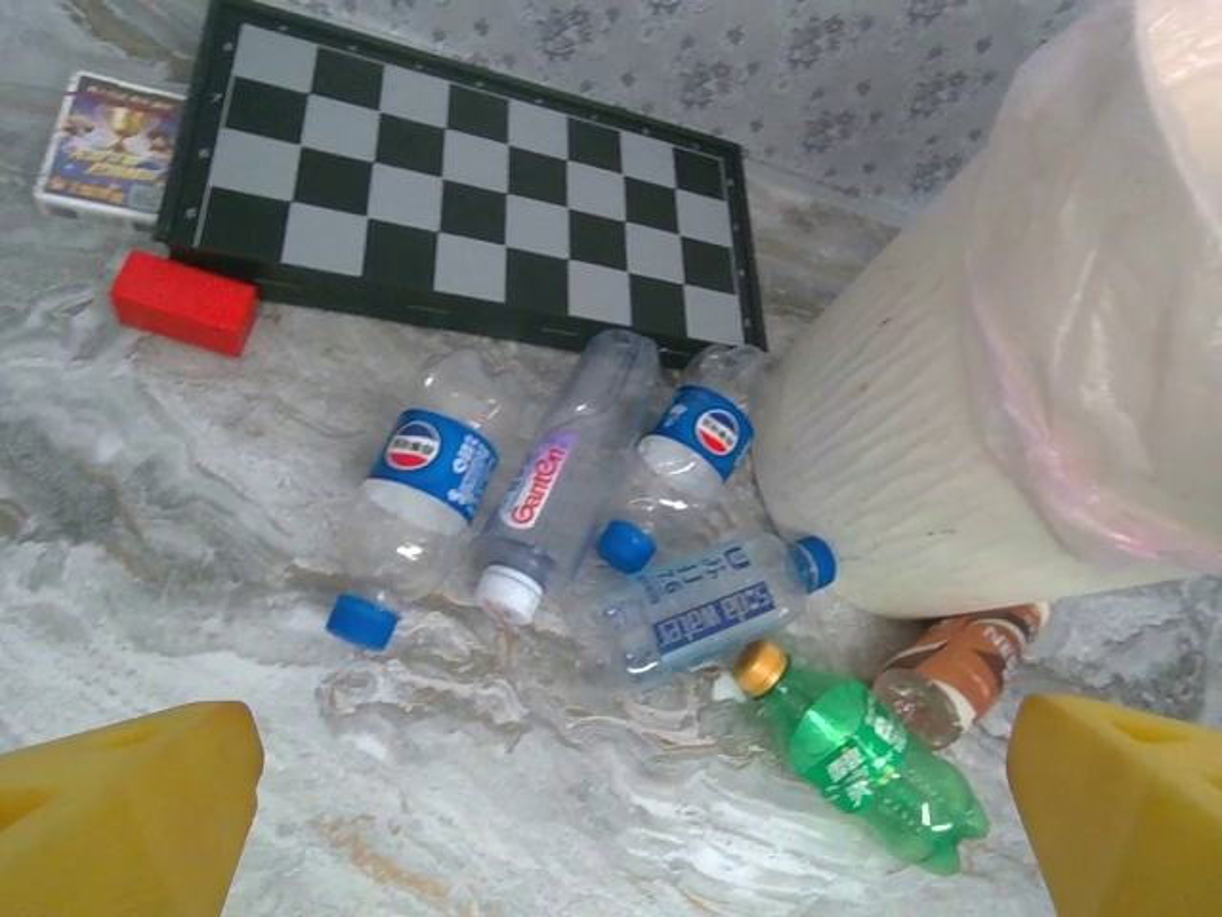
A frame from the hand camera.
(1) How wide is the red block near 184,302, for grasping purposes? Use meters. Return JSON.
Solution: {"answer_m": 0.038}
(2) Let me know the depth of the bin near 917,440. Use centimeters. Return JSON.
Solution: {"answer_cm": 36.6}
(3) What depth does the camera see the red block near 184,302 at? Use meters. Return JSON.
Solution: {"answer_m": 0.374}
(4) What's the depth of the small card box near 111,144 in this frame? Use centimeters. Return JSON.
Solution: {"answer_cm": 40.1}
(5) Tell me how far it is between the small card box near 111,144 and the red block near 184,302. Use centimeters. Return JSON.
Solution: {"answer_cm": 11.1}
